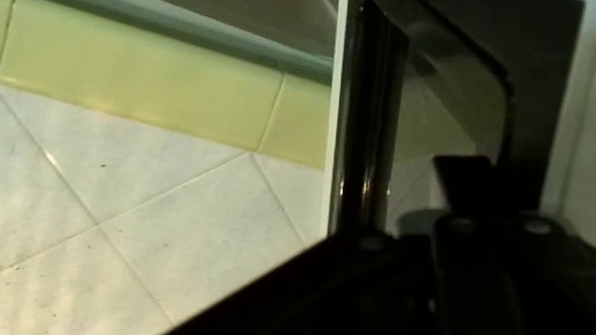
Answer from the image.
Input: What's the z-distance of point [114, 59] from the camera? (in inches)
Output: I'd estimate 15 in.
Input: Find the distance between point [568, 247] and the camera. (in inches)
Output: Roughly 5 in.
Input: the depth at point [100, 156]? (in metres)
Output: Approximately 0.41 m.
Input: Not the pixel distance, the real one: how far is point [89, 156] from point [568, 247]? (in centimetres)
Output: Straight line: 35 cm.
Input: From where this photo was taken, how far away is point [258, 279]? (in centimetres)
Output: Roughly 11 cm.
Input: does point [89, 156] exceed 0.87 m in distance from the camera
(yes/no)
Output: No.
